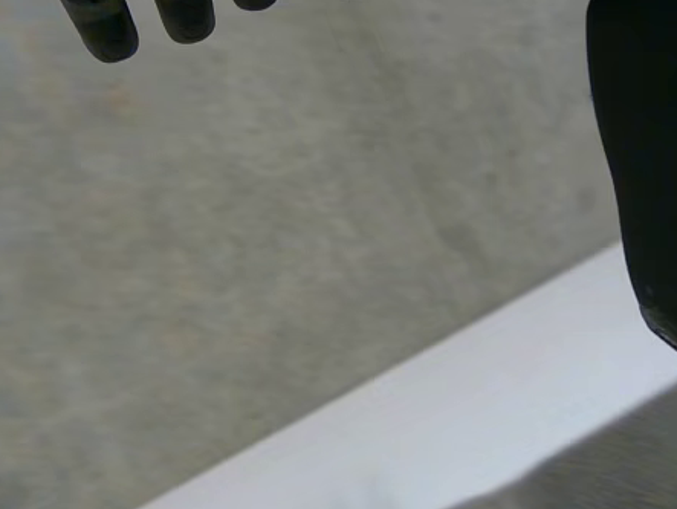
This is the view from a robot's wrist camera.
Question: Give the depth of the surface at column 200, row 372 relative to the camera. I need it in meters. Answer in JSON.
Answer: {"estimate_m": 0.679}

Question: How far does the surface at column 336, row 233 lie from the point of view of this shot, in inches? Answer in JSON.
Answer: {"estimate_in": 27.1}

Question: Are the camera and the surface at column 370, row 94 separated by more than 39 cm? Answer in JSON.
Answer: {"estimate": true}

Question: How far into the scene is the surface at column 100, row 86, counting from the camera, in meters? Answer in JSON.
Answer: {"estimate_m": 0.618}

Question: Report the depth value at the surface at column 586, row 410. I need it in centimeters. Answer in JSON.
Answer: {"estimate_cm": 49.8}

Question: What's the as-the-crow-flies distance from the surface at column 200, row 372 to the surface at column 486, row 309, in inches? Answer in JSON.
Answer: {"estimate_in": 13.6}

